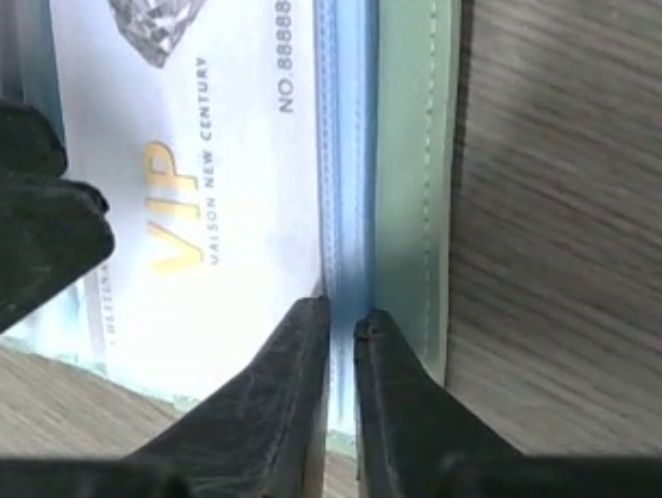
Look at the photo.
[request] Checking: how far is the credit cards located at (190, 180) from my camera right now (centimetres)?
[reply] Around 15.4 cm.
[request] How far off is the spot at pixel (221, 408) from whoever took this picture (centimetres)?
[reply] It's roughly 9.6 cm from the lens.
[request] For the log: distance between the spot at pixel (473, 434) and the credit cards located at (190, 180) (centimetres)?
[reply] About 8.3 cm apart.
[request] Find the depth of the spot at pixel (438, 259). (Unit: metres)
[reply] Roughly 0.140 m.
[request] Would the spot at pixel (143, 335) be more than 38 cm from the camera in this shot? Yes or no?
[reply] No
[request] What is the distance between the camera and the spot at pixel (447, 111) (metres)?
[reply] Maybe 0.133 m.
